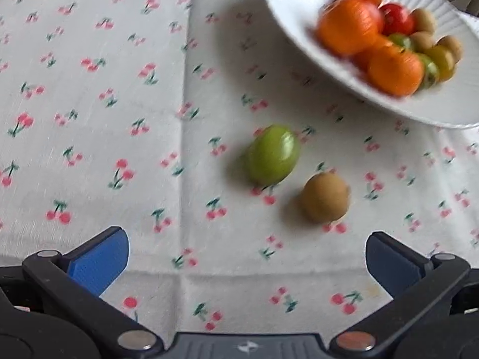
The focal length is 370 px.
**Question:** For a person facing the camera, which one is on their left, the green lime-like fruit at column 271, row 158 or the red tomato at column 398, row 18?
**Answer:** the red tomato

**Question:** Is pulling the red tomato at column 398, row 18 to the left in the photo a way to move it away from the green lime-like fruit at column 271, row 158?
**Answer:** no

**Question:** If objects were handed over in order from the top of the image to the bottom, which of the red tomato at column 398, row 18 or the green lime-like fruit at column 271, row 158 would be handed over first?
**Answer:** the red tomato

